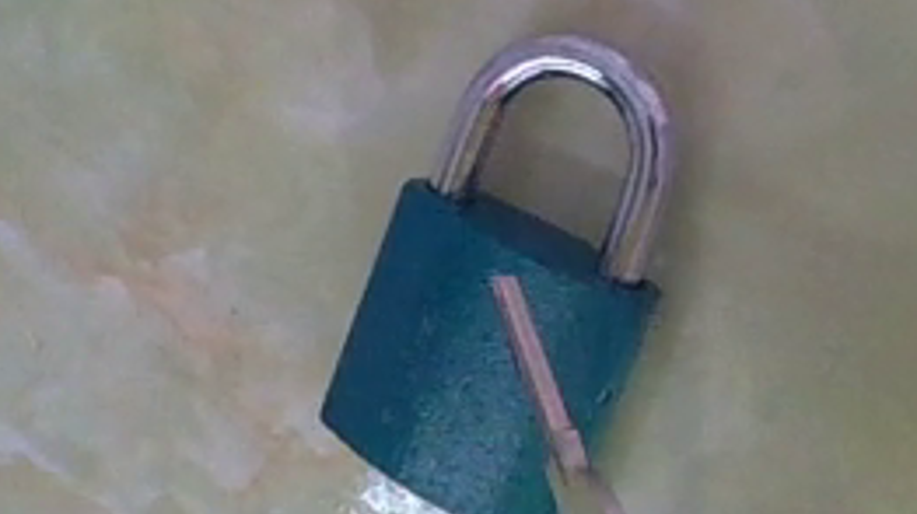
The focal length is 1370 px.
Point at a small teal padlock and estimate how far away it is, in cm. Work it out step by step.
Position in the image: (425, 396)
Edges: (422, 495), (614, 52)
Size in the image = √((614 − 422)² + (495 − 52)²) = 483 px
True size ≈ 4.2 cm
Distance = focal length × true size ÷ size in the image = 1370 × 4.2 ÷ 483 = 11.9 cm
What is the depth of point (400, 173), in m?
0.132
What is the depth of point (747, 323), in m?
0.118
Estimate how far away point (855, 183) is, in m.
0.115
